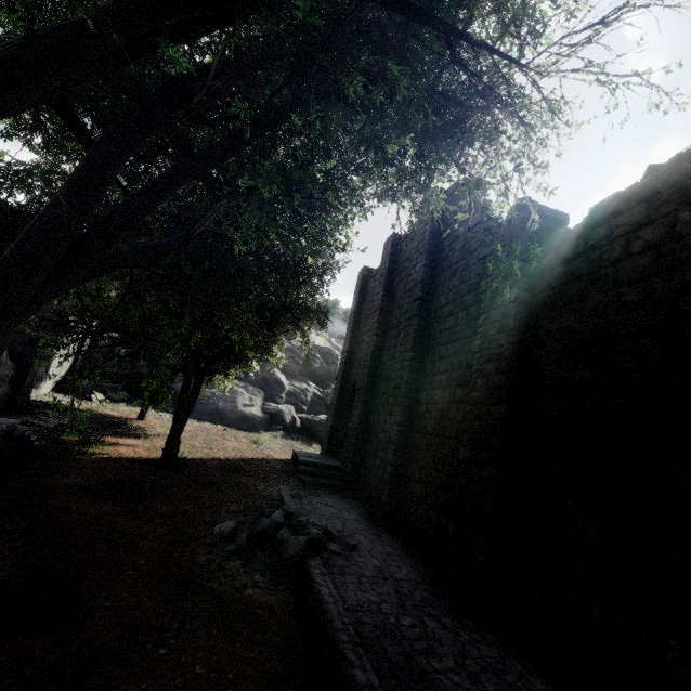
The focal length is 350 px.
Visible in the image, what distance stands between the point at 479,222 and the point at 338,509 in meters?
10.7

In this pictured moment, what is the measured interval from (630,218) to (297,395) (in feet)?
94.4

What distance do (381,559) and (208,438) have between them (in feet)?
43.3

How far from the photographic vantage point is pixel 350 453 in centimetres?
1584

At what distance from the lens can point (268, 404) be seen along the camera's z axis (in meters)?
28.6

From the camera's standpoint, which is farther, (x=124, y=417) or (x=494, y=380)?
(x=124, y=417)

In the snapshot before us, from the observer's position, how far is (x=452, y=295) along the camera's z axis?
1138 centimetres

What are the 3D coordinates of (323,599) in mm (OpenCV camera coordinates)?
(-373, 4274, 5832)

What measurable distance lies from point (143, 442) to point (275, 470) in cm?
577

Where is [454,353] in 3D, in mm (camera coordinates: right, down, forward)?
(3256, 244, 10367)

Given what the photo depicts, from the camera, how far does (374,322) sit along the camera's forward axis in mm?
17406

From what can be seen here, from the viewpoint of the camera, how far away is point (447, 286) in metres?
11.8

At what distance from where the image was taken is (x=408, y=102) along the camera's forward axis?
3.45m

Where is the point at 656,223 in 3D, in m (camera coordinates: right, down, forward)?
(4.97, -1.94, 5.53)

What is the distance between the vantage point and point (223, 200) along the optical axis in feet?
13.3

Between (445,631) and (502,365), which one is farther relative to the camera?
(502,365)

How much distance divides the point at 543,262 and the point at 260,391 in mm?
24962

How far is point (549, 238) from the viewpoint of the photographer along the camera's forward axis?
7.73m

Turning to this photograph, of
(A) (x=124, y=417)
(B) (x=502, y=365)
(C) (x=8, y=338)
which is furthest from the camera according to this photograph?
(A) (x=124, y=417)

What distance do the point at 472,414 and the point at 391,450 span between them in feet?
14.6

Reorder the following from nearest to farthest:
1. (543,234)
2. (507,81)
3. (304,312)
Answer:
(507,81) → (543,234) → (304,312)

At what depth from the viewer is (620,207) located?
246 inches
